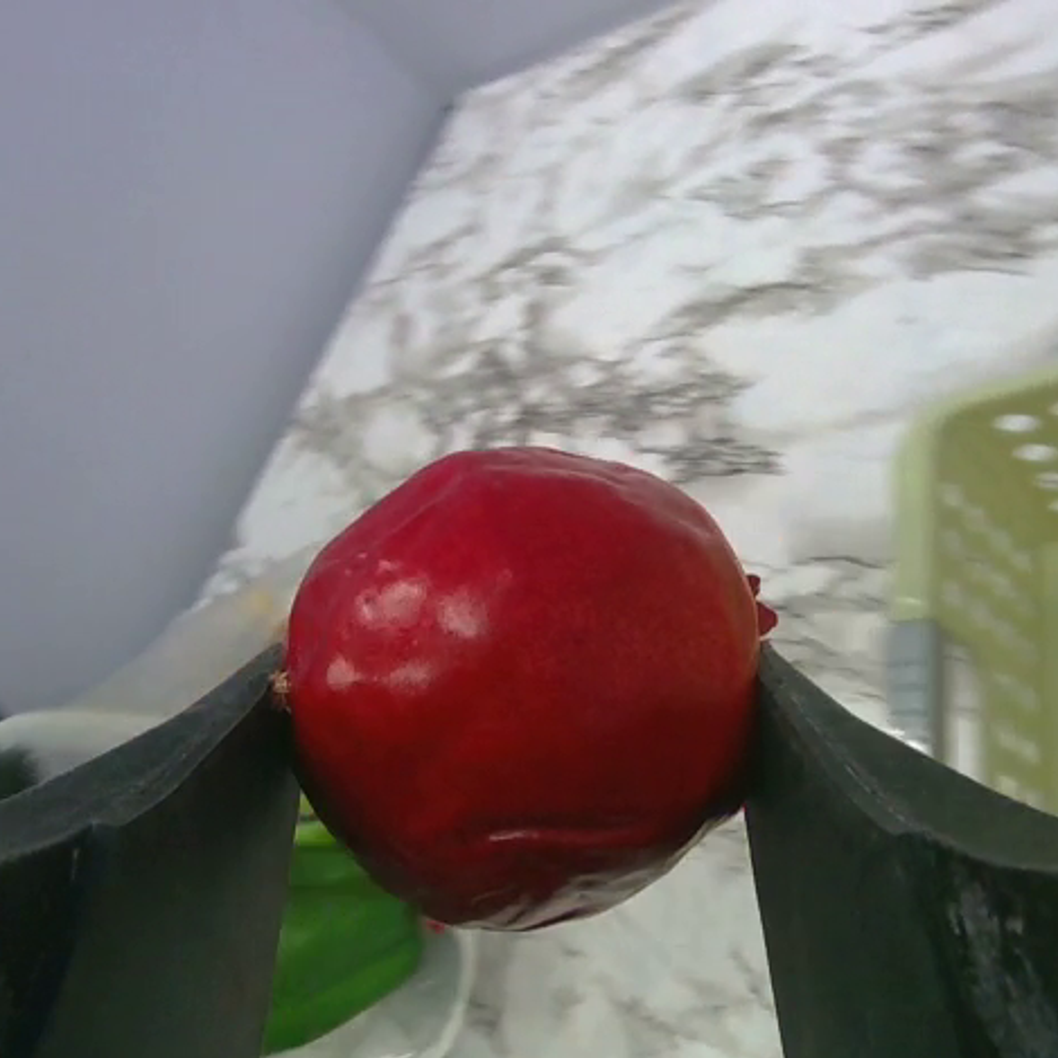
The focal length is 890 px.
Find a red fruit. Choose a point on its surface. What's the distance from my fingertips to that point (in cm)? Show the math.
Where the fingertips would meet: pixel (531, 663), depth ≈ 14.9 cm
Red fruit: pixel (517, 677), depth ≈ 10.3 cm
Forward = object depth - fingertip depth = 10.3 - 14.9 = -4.6 cm
Right of the fingertips ≈ 0.0 cm
Down from the fingertips ≈ -0.4 cm
Straight-line distance = sqrt(forward^2 + right^2 + down^2) = sqrt((-4.6)^2 + 0.0^2 + (-0.4)^2) = 4.6 cm
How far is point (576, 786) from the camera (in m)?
0.10
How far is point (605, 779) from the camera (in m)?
0.11
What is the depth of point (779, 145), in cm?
47.9
